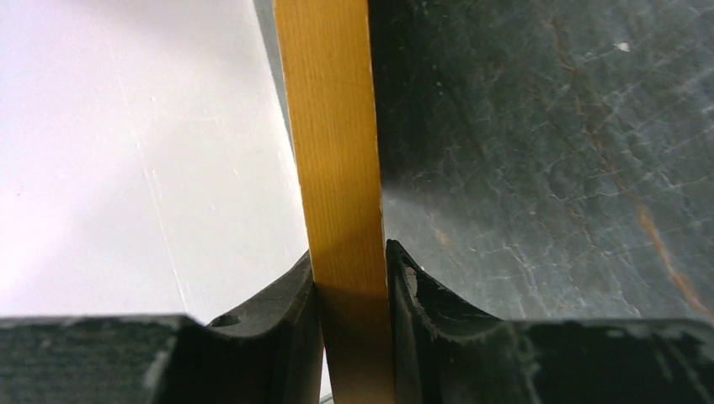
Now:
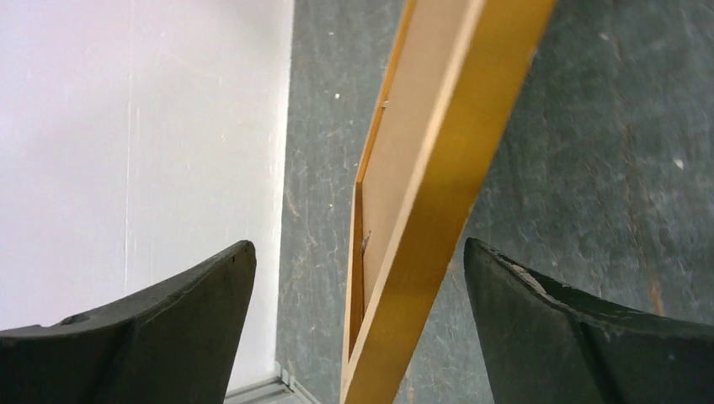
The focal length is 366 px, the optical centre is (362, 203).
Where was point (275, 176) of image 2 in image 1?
[296, 190]
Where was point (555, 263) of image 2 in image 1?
[533, 213]
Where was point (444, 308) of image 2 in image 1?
[453, 286]
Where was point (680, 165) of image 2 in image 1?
[625, 47]
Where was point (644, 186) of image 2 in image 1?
[593, 90]
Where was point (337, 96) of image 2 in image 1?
hidden
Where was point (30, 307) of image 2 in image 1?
hidden
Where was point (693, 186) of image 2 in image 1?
[647, 69]
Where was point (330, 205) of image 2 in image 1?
hidden
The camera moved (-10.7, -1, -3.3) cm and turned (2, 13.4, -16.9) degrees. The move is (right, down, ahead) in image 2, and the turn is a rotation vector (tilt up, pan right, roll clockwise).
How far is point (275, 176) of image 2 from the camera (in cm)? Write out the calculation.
Match in image 1: (296, 190)
Lens distortion: small
Corrected for the turn = (296, 190) rotated by (-2, -13.4, 16.9) degrees = (209, 169)
Parallax in x = 209 - 275 = -66 px
Pixels from centre = 209 - 362 = -153 px
Depth = (focal length · move right - pixels from centre · move ahead) / parallax = (366 · (-10.7) - (-153) · (-3.3)) / (-66) = (-3916.2 - 504.9) / (-66) = -4421.1 / (-66) = 67.0 cm
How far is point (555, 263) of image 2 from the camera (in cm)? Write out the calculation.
Match in image 1: (533, 213)
Lens distortion: small
Corrected for the turn = (533, 213) rotated by (-2, -13.4, 16.9) degrees = (428, 258)
Parallax in x = 428 - 555 = -127 px
Pixels from centre = 428 - 362 = 66 px
Depth = (focal length · move right - pixels from centre · move ahead) / parallax = (366 · (-10.7) - 66 · (-3.3)) / (-127) = (-3916.2 - (-217.8)) / (-127) = -3698.4 / (-127) = 29.1 cm
